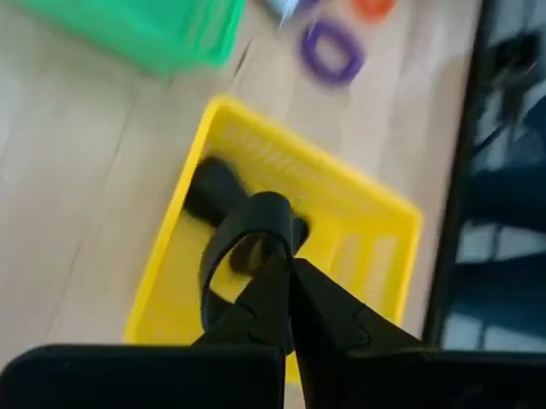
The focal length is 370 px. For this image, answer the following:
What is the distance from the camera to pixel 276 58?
0.281 m

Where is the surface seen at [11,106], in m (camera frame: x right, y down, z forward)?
(-0.137, -0.052, 0.183)

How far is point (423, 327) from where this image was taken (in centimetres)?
36.4

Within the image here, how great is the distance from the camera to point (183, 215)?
0.226m

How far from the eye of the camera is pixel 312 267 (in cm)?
10.0

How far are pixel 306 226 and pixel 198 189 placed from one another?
0.090 metres

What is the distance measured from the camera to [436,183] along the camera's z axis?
15.34 inches

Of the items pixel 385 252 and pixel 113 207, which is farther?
pixel 385 252

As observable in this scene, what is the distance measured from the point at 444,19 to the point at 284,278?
424 mm

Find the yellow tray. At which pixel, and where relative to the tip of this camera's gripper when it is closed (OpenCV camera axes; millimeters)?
(382, 244), offset (72, 7, 149)

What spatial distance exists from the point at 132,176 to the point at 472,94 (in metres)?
0.374

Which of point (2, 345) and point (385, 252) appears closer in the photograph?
point (2, 345)

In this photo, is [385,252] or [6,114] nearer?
[6,114]

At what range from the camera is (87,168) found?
0.203 m

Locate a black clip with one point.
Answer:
(247, 244)

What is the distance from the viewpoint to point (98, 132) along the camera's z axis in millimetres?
207

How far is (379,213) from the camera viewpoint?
251mm

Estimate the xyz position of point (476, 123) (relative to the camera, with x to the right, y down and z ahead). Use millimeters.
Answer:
(216, -87, 407)
